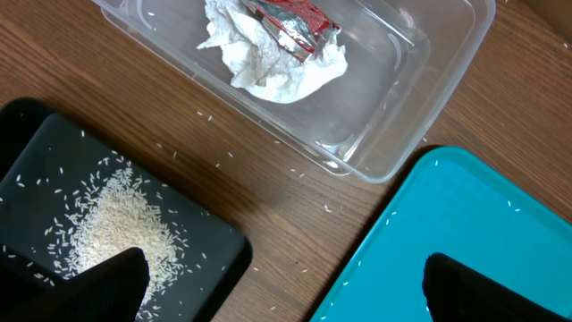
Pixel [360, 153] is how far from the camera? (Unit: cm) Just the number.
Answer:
33.3
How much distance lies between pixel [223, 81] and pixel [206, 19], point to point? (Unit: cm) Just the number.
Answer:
6.8
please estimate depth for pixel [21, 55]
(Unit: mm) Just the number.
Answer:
297
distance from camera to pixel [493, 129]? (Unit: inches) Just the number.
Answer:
13.8
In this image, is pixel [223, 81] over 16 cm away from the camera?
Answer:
yep
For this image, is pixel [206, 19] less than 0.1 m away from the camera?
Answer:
nope
